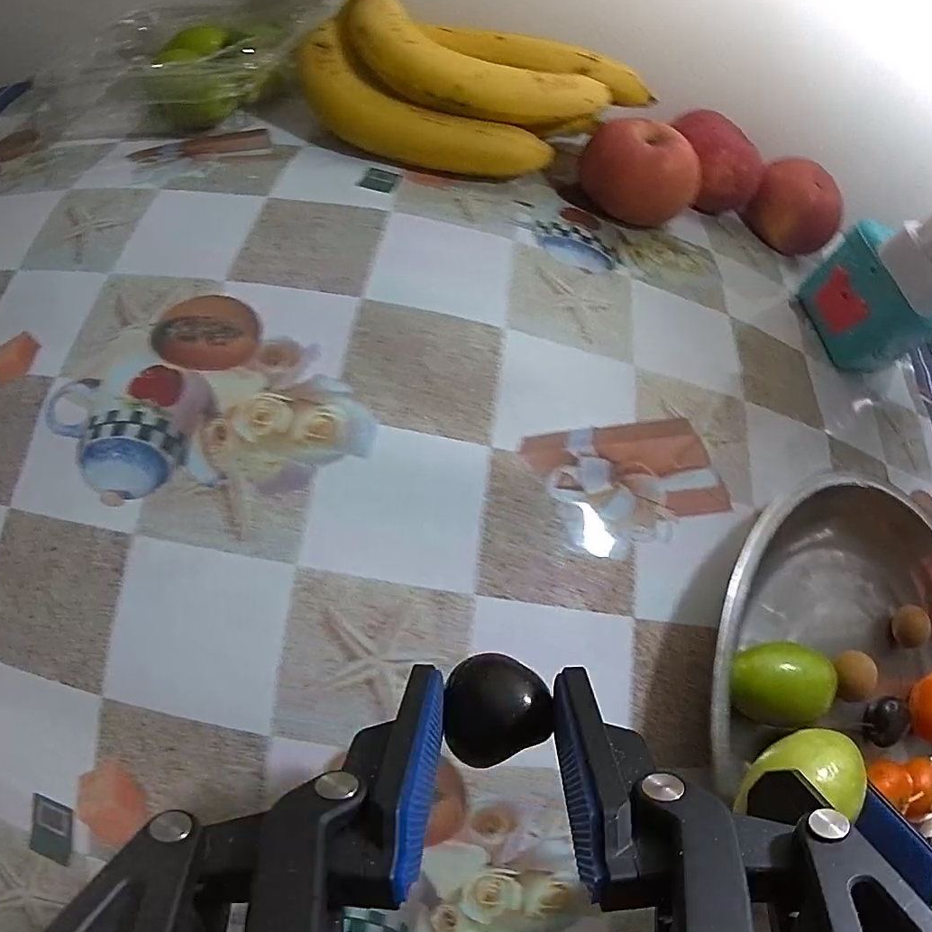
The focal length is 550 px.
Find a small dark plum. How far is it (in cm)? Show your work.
Position in the image: (497, 709)
Edges: (468, 657), (517, 754)
Size in pixels = sqrt((517 - 468)**2 + (754 - 657)**2) = 109 px
Physical size ~ 2.5 cm
Distance from the camera = focal length * physical size / size in pixels = 550 * 2.5 / 109 = 12.6 cm
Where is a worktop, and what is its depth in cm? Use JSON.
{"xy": [391, 370], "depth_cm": 22.4}
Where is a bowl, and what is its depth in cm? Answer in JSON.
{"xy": [753, 551], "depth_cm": 20.6}
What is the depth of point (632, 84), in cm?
25.7
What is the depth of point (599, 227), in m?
0.286
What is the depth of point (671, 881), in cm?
5.8
